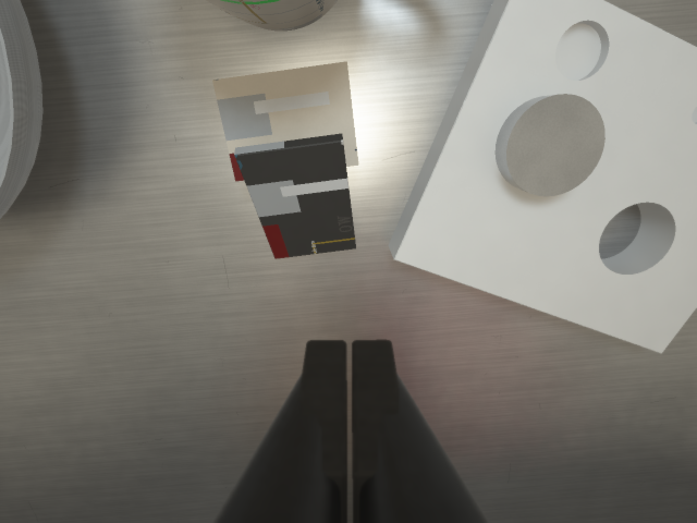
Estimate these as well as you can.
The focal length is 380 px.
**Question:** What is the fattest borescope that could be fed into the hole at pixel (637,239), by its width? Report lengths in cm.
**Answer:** 4cm

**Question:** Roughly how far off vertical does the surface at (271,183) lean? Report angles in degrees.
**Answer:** 59°

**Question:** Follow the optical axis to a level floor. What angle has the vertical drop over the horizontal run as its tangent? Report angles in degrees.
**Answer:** 69°

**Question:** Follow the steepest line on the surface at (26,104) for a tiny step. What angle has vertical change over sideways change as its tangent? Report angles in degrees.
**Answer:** 84°

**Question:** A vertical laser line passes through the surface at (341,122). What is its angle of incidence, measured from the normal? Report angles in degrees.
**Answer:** 0°

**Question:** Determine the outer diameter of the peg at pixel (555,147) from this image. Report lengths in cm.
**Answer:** 5cm

